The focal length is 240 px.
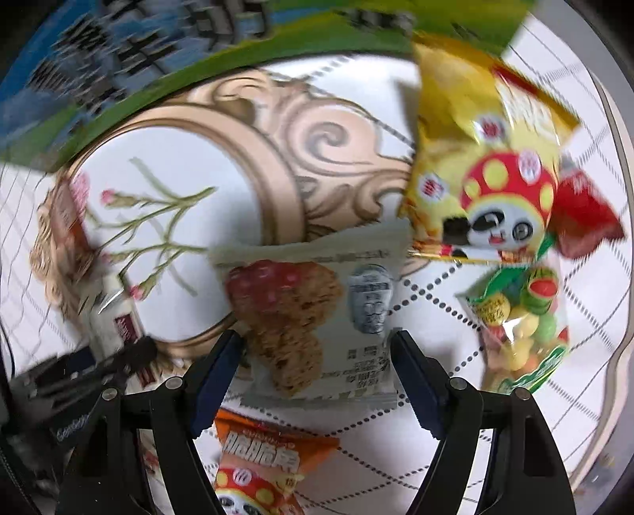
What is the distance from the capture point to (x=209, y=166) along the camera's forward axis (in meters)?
0.088

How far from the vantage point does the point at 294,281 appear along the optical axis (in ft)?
0.300

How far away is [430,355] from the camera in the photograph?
9.7cm

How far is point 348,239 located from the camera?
8.6cm

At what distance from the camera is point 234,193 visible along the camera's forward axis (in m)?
0.088

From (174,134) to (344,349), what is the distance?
0.123 m

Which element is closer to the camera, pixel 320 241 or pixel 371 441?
pixel 320 241

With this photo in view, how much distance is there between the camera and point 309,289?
0.092 metres

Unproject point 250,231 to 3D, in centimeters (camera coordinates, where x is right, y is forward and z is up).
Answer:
(-2.5, 9.0, 1.4)

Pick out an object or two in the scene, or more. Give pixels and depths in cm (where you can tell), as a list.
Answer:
- yellow panda bag (487, 166)
- oat cookie packet (313, 317): 9.4 cm
- orange packet (270, 456)
- candy bag (523, 325)

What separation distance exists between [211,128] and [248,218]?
0.045 metres

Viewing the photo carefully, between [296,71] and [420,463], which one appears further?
[420,463]

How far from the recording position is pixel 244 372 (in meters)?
0.108

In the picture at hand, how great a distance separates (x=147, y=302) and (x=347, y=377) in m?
0.107

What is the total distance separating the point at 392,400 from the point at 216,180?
0.128 metres

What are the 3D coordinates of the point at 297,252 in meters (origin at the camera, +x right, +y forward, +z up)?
(-0.007, 0.089, 0.006)

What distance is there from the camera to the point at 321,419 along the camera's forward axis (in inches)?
4.34
